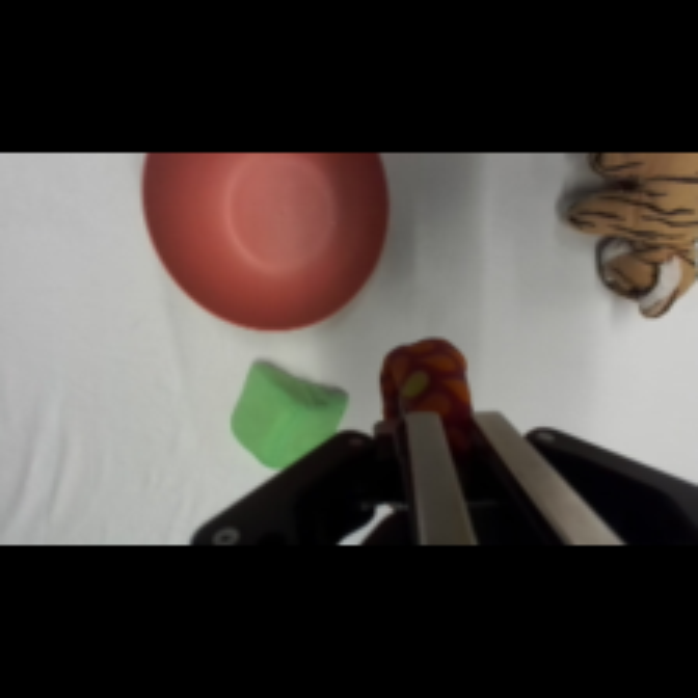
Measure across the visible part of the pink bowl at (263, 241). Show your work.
Real size ≈ 16.6 cm
Edges: (154, 241), (381, 241)
Apparent size = 381 - 154 = 227 px
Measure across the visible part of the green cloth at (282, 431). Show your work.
Real size ≈ 7.8 cm
Edges: (271, 465), (300, 383)
Apparent size = √((300 - 271)² + (465 - 383)²) = 87 px
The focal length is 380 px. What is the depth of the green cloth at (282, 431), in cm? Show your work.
Distance = focal length · real size / apparent size = 380 · 7.8 / 87 = 34.1 cm
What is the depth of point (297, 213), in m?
0.314
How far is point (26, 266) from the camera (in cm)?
33.9
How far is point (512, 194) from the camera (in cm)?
30.6
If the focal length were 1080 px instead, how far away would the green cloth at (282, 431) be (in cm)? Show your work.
Distance = focal length · real size / apparent size = 1080 · 7.8 / 87 = 96.8 cm
